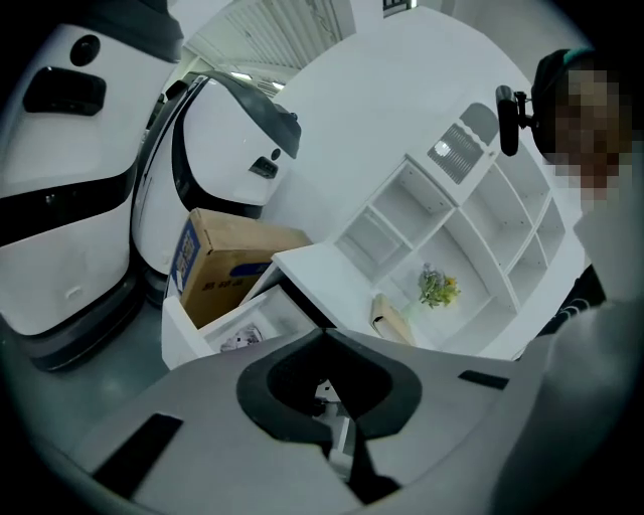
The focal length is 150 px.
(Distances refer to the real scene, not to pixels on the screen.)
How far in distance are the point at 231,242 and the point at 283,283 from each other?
8.33 inches

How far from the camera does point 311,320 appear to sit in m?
0.430

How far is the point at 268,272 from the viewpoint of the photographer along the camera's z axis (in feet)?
1.160

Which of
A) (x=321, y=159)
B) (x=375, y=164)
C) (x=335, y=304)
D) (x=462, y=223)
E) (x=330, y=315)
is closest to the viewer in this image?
(x=330, y=315)

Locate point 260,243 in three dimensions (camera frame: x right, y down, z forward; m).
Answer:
(-0.196, -0.041, 0.459)

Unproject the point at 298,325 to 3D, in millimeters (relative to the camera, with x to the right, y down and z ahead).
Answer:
(-72, 208, 434)

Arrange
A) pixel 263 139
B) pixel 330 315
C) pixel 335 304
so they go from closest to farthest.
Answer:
1. pixel 330 315
2. pixel 335 304
3. pixel 263 139

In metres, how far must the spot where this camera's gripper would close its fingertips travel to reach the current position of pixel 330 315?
0.203

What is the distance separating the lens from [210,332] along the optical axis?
21.5 cm

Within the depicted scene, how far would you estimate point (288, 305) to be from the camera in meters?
0.435

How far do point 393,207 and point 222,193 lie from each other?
825 millimetres

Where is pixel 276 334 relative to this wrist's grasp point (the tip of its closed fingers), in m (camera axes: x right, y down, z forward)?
(-0.143, 0.174, 0.297)

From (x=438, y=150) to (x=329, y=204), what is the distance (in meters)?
0.632

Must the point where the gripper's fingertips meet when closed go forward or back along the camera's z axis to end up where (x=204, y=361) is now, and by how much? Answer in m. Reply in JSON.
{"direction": "back", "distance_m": 0.055}

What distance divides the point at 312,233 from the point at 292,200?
0.865 ft

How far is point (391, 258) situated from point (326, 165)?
2.231 feet

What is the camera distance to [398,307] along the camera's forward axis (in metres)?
0.828

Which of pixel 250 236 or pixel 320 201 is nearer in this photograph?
pixel 250 236

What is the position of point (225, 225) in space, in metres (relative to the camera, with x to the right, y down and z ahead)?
(-0.274, -0.089, 0.385)

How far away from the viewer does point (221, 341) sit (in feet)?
0.929

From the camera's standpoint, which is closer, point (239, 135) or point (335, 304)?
point (335, 304)

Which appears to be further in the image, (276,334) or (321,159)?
(321,159)

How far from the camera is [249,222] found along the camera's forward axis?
1.618 feet

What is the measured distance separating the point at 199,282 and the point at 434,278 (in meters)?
0.945

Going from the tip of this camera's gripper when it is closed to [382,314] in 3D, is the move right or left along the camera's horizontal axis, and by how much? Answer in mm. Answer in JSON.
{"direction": "right", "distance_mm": 159}

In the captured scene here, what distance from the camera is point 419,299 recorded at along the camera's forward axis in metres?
0.706

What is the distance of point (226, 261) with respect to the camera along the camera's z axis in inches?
14.48
